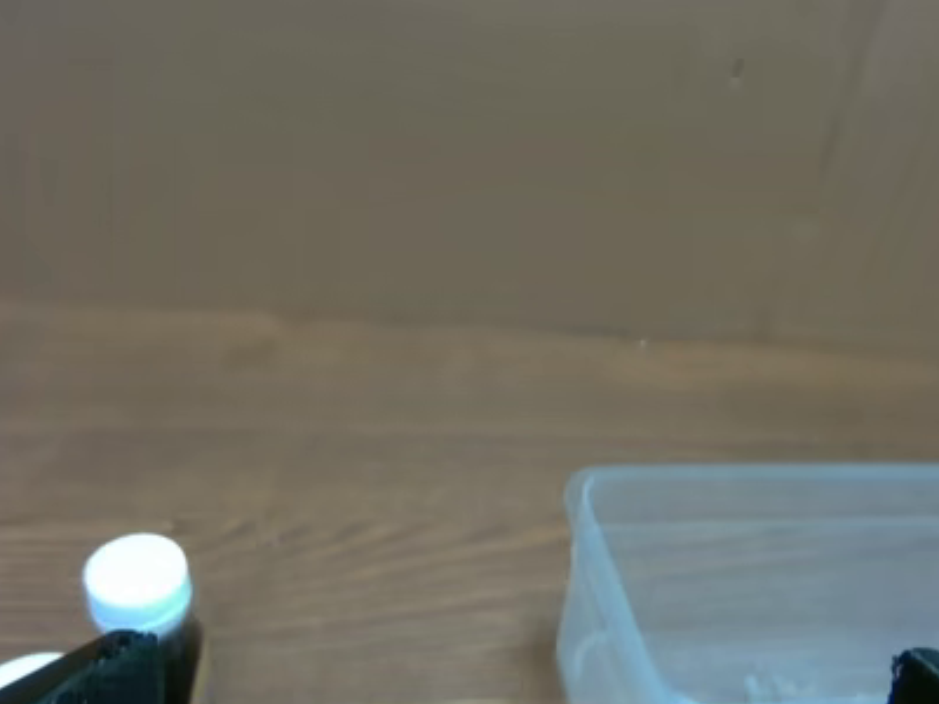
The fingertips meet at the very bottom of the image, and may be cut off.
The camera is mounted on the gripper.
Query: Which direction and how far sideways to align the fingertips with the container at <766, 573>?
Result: 12.7 centimeters to the right or so.
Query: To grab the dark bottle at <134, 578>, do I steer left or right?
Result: Confirmed: left.
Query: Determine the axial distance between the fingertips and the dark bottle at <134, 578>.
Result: Estimated 11.6 centimeters.
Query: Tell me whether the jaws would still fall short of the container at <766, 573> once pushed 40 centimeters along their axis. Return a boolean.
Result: False
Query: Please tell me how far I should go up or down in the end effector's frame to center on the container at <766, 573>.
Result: The gripper's vertical error to the container at <766, 573>, expressed in its own frame, is 17.8 centimeters down.
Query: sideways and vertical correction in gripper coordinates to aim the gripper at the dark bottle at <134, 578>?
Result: Shift 11.9 centimeters to the left and 7.9 centimeters down.
